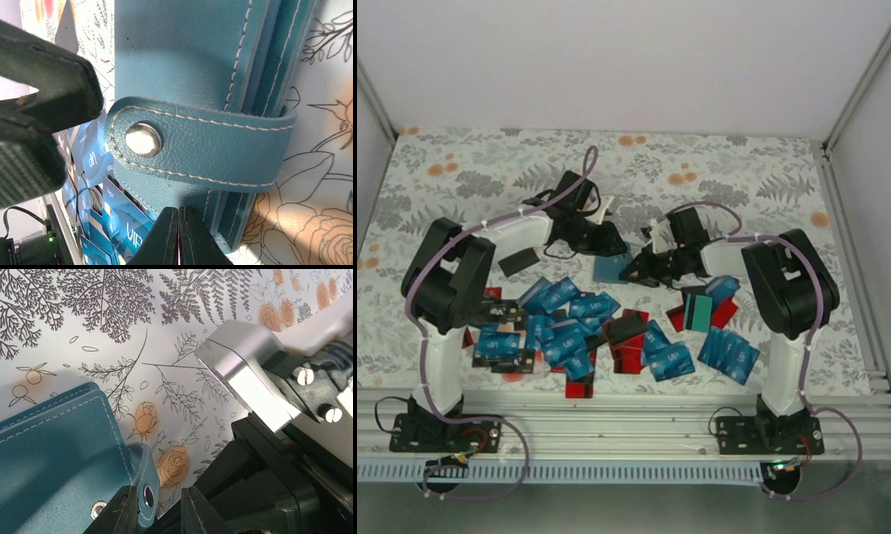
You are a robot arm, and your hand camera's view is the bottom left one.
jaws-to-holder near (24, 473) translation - Left 5 cm, up 1 cm and forward 0 cm.
